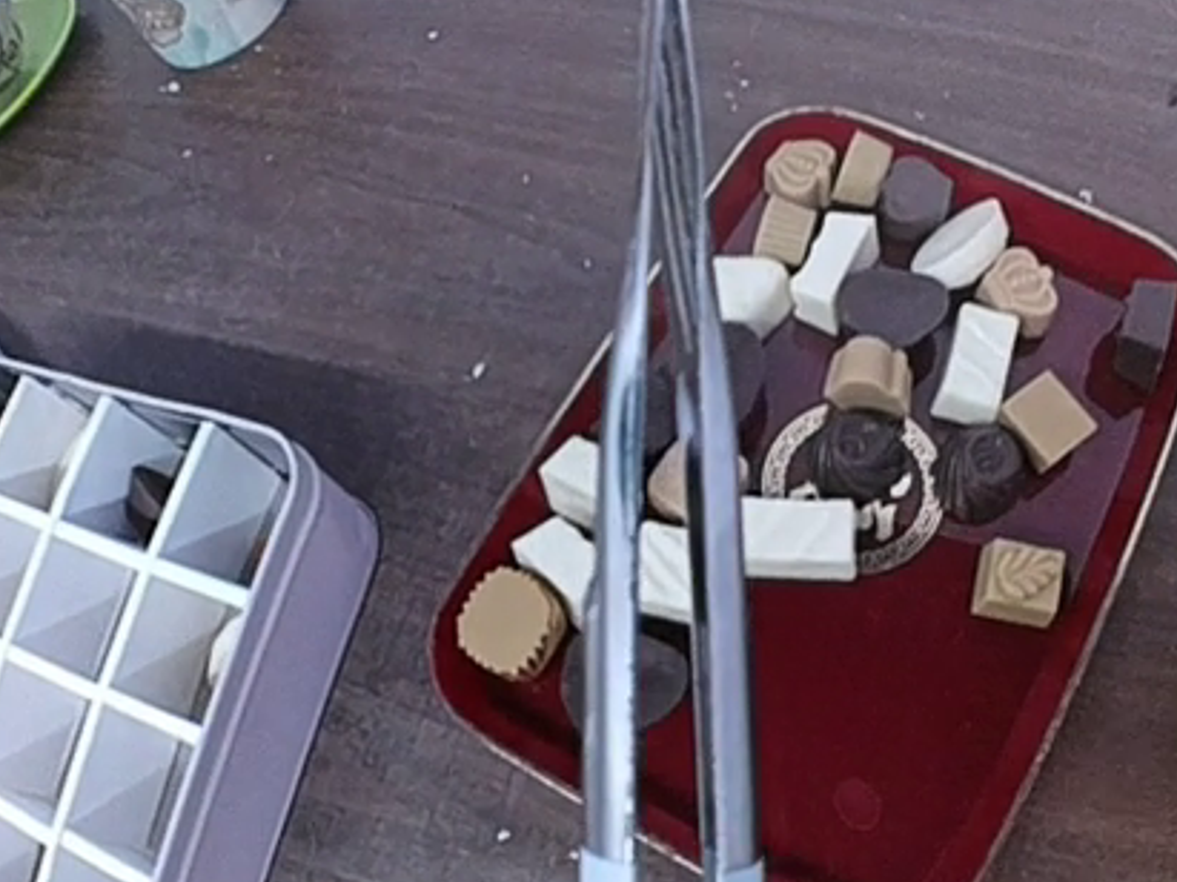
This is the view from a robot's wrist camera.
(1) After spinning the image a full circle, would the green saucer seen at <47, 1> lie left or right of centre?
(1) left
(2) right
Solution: (1) left
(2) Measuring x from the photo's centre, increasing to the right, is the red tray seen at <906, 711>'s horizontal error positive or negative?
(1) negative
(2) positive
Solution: (2) positive
